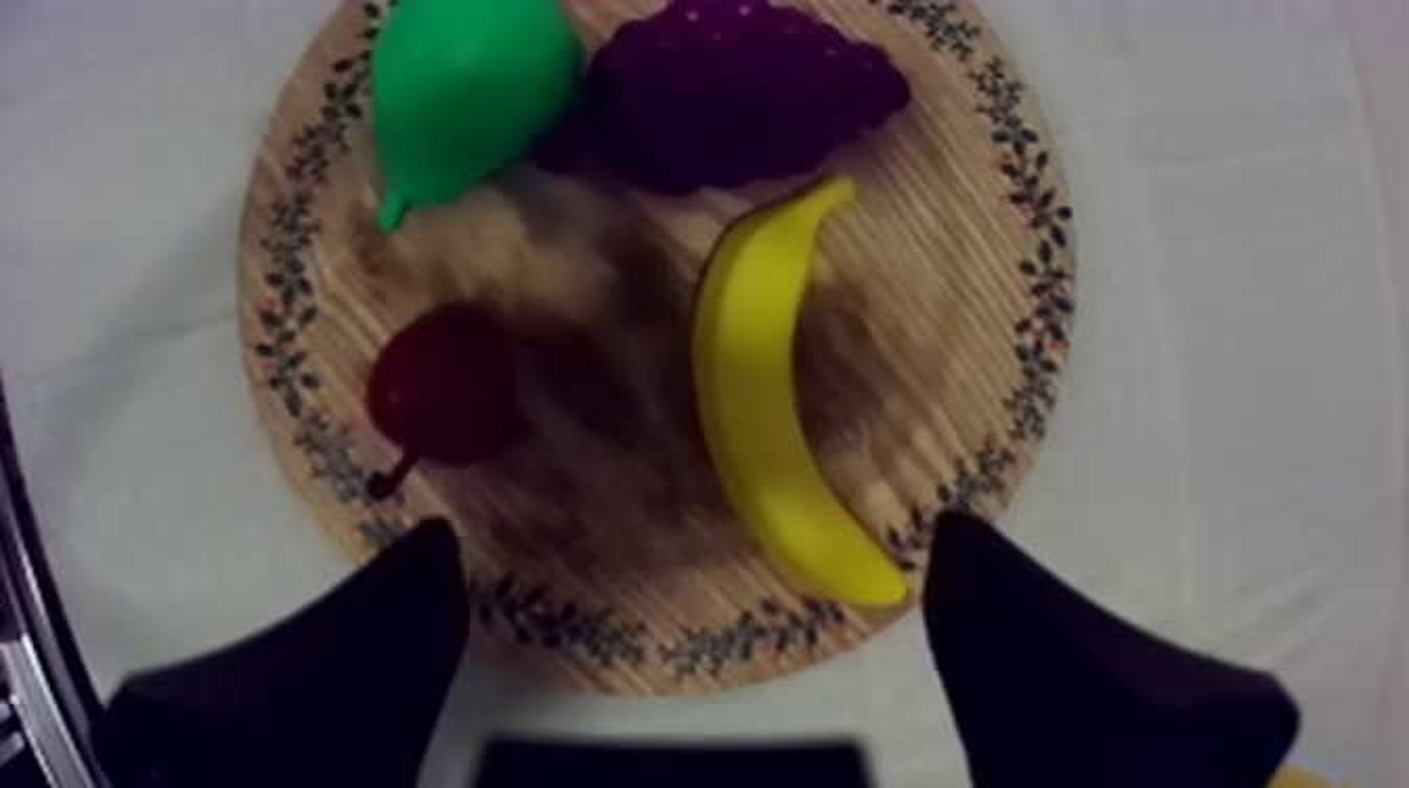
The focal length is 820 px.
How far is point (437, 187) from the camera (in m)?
0.240
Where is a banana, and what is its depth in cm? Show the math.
Pixel: (825, 552)
Opposite edges: (765, 208), (813, 591)
Apparent size = sqrt((813 - 765)^2 + (591 - 208)^2) = 386 px
Physical size ≈ 12.7 cm
Depth = focal length * physical size / apparent size = 820 * 12.7 / 386 = 27.0 cm
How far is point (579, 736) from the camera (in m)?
0.290
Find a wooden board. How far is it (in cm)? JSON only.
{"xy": [627, 592], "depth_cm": 27.9}
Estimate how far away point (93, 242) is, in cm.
23.6
